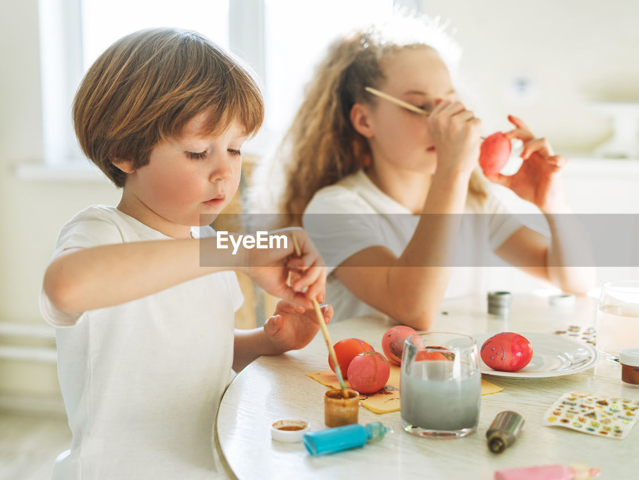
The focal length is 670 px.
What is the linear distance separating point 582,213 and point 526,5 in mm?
665

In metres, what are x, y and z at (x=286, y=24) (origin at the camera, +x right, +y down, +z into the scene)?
(-0.12, -0.75, 2.35)

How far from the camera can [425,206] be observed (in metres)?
1.26

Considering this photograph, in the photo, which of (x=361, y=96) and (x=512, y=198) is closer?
(x=361, y=96)

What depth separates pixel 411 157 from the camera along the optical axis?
1418 mm

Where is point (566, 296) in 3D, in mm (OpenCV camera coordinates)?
(468, 108, 1284)

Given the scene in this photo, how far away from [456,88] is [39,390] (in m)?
1.79

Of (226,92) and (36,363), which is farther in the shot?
(36,363)

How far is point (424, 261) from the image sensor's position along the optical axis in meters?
1.19

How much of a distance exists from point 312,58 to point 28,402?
167 centimetres

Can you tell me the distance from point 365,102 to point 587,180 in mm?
932

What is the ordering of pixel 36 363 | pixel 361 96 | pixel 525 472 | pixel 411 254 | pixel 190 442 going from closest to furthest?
pixel 525 472
pixel 190 442
pixel 411 254
pixel 361 96
pixel 36 363

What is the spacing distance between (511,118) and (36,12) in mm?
1690

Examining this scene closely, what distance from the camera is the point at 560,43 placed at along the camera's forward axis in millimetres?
2094

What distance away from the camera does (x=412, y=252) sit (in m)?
1.22

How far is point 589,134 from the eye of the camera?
215 centimetres

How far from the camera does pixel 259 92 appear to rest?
3.23 ft

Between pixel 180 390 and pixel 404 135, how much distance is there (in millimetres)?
748

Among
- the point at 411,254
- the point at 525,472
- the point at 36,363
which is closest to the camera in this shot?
the point at 525,472

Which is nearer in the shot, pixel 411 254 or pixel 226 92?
pixel 226 92

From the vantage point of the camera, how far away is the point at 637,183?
2005 mm

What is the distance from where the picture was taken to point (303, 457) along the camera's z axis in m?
0.65

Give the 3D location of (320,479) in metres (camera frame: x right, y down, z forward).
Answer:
(0.00, 0.22, 0.61)
